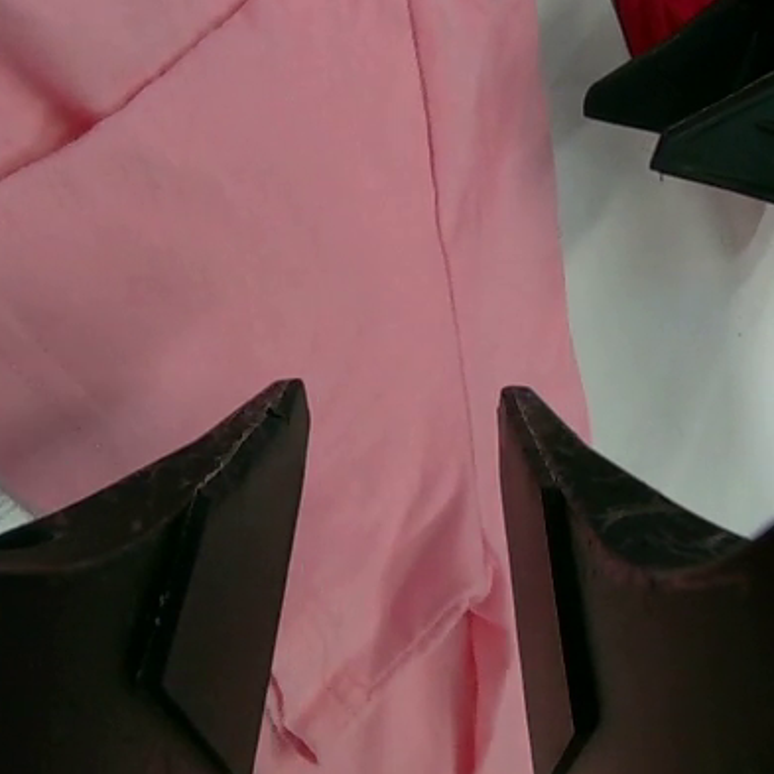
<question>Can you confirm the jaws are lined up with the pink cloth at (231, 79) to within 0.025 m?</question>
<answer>no</answer>
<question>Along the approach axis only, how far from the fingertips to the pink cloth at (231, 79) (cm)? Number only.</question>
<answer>9.0</answer>
